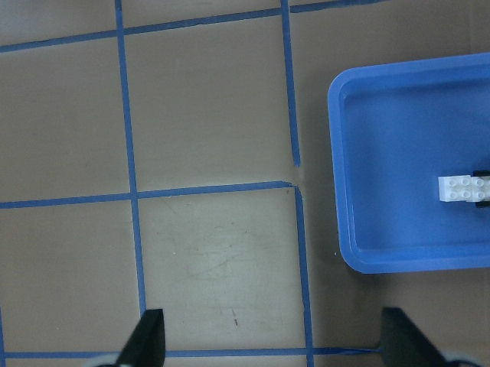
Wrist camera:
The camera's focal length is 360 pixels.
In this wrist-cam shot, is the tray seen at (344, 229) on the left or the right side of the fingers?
Right.

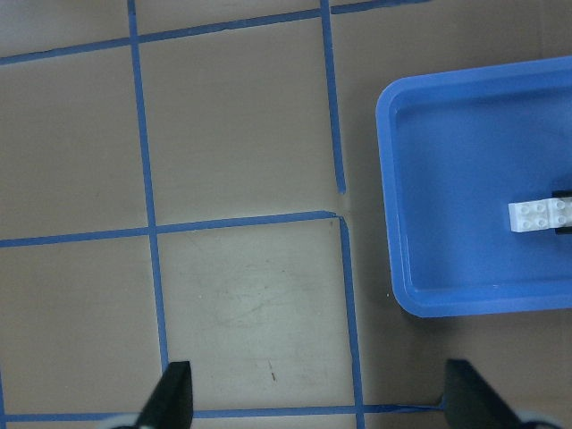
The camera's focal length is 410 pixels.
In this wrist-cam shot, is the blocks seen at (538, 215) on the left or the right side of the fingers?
Right.

